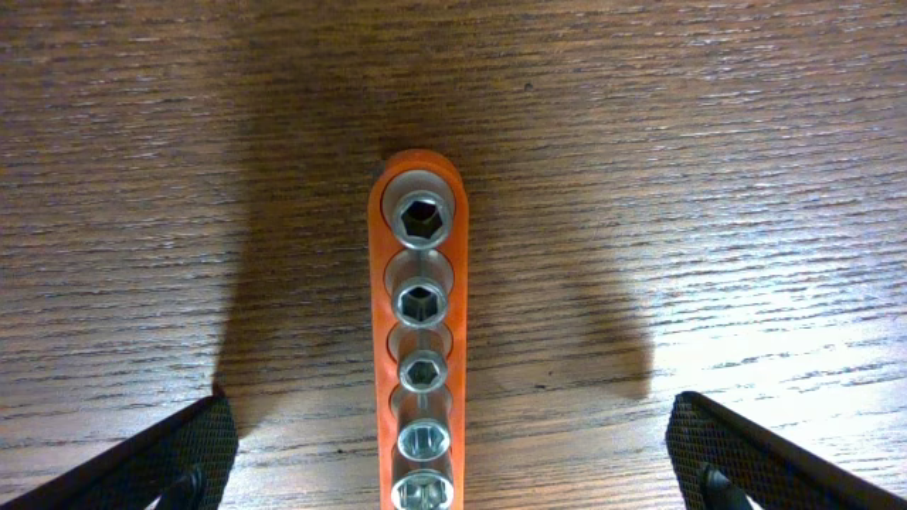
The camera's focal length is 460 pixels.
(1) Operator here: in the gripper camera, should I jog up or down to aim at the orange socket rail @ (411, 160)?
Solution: up
